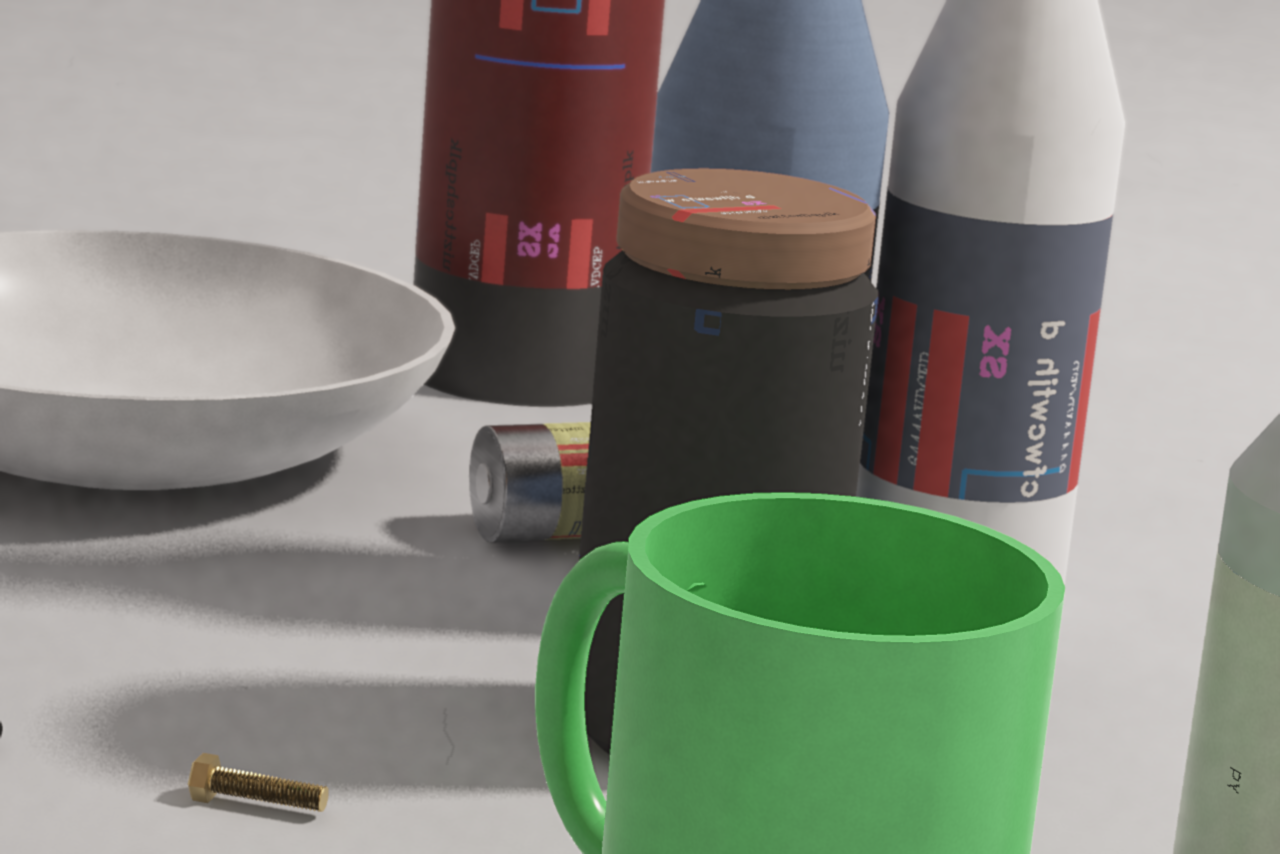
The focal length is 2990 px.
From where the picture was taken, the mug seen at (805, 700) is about 19.9 inches away.
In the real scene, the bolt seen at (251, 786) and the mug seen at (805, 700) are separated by 7.5 inches, point to point.
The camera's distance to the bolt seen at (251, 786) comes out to 25.8 inches.
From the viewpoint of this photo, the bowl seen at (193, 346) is 37.8 inches away.
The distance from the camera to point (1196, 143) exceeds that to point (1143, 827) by 33.1 inches.
